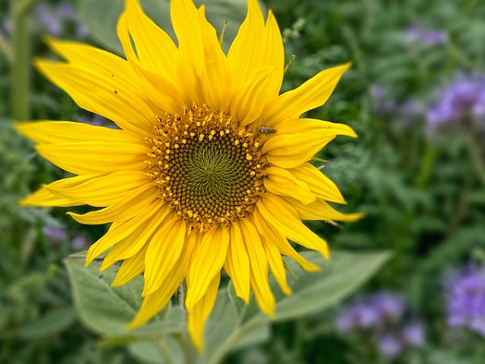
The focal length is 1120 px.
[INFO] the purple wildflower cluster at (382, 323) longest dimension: 5.3 cm
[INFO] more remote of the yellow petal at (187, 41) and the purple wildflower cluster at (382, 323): the purple wildflower cluster
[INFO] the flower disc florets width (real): 5.0 cm
